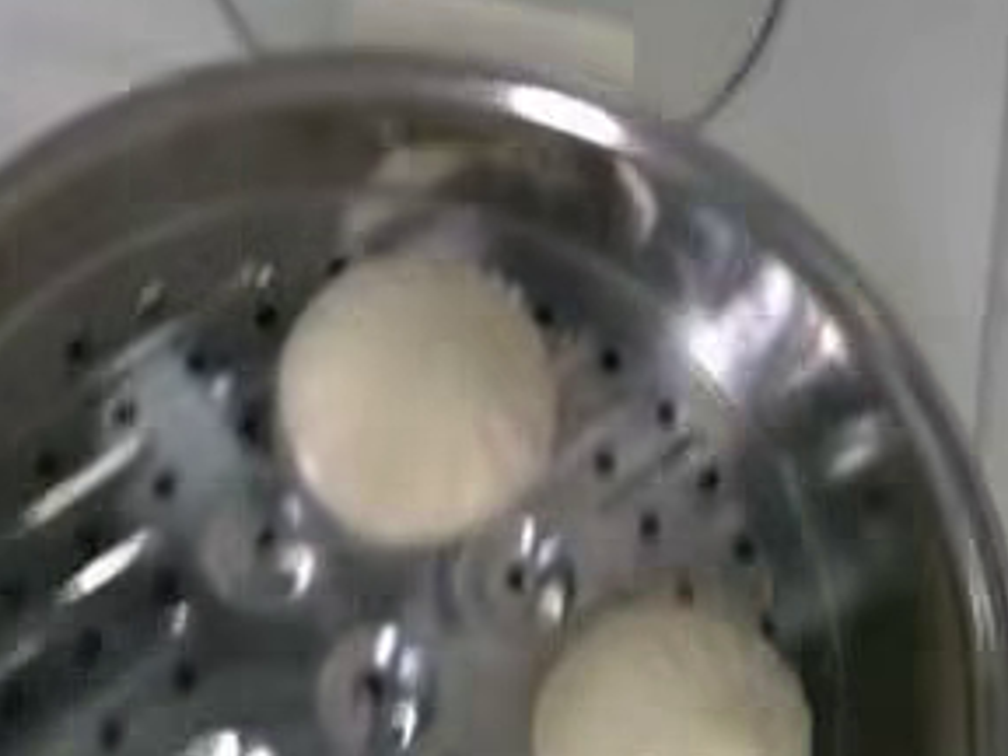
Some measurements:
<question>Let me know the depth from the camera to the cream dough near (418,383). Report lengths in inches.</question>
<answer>11.6 inches.</answer>
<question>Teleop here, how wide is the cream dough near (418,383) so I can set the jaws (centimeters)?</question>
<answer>7.5 centimeters.</answer>
